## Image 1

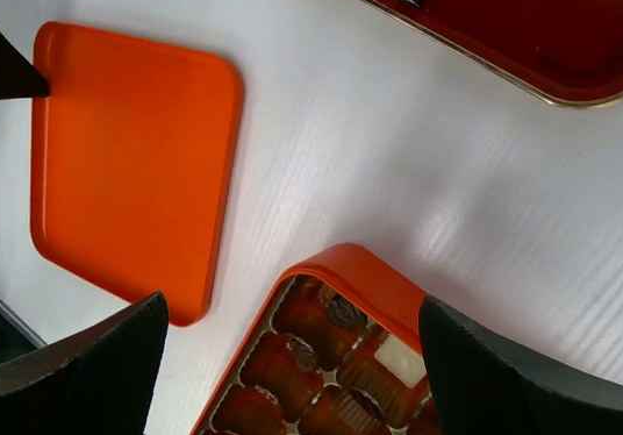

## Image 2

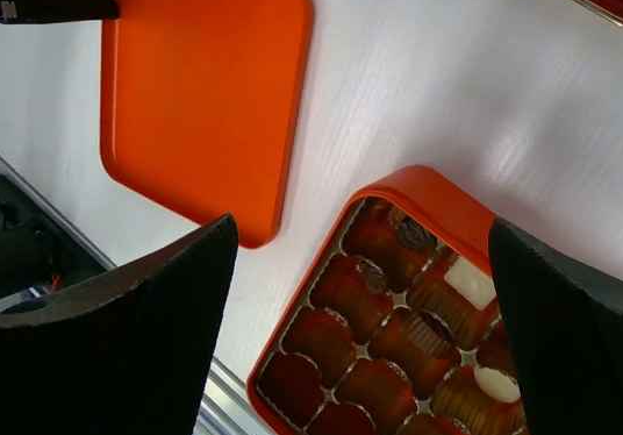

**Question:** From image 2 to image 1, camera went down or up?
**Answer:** up

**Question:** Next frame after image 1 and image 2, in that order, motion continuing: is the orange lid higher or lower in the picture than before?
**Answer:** higher

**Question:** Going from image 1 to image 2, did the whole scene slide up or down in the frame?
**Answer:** up

